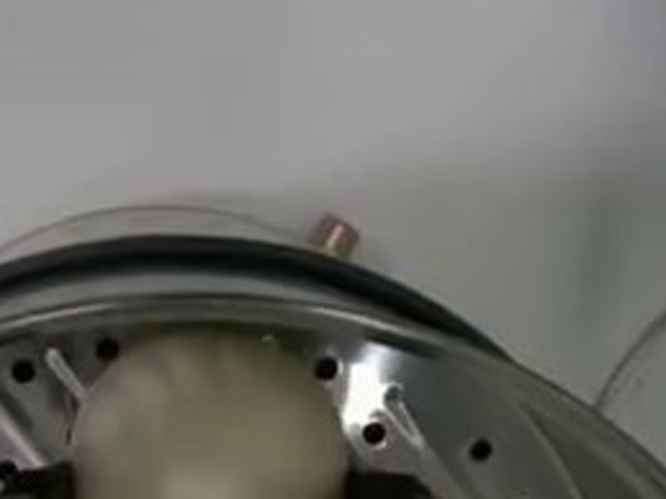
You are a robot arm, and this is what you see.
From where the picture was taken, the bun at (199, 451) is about 8.5 inches away.
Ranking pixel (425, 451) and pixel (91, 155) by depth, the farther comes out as pixel (91, 155).
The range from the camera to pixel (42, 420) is 9.1 inches.
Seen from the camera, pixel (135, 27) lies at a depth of 14.0 inches.
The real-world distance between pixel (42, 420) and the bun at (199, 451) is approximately 2.0 inches.
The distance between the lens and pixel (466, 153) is 15.9 inches.
